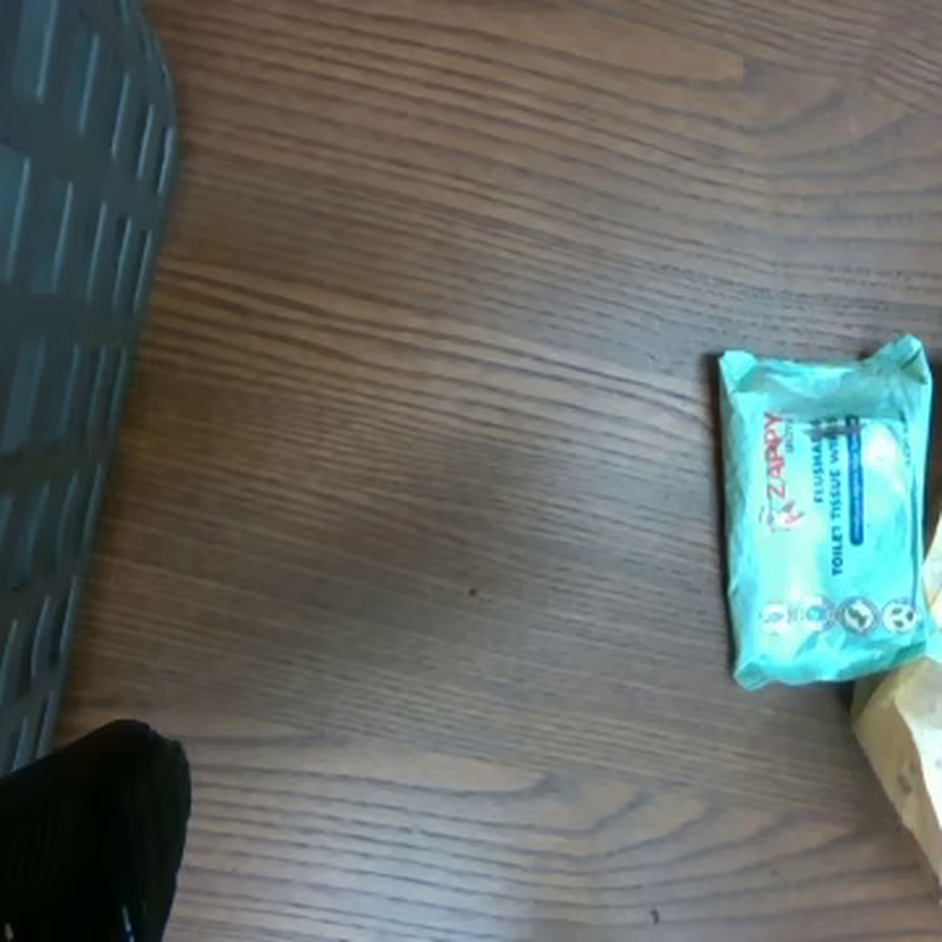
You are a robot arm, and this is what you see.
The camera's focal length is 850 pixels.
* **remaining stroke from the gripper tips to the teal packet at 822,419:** 21.3 cm
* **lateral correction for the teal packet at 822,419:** Right
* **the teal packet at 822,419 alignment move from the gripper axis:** 8.7 cm to the right, 4.5 cm down
